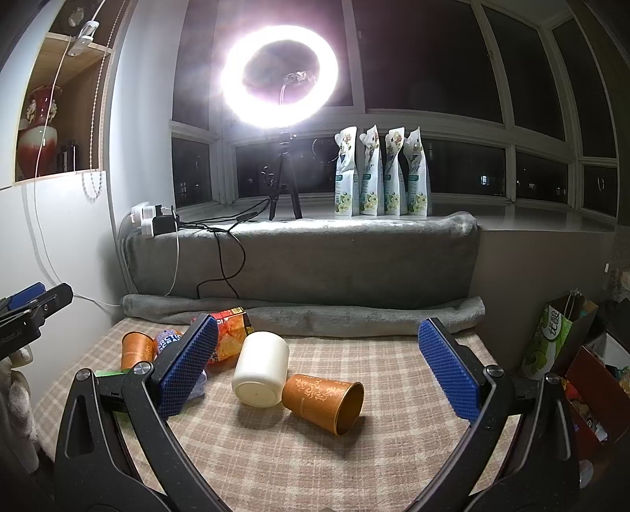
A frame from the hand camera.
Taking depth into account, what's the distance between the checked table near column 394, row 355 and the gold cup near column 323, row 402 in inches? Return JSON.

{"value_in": 7.4}

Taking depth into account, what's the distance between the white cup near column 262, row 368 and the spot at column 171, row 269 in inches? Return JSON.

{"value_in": 14.2}

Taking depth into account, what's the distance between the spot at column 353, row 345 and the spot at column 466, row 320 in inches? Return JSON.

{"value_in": 8.4}

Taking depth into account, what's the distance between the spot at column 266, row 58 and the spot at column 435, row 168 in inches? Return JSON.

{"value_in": 38.3}

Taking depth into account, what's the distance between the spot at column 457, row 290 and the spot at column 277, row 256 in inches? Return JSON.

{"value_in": 14.4}

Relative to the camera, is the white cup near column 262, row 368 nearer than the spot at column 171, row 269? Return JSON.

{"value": true}

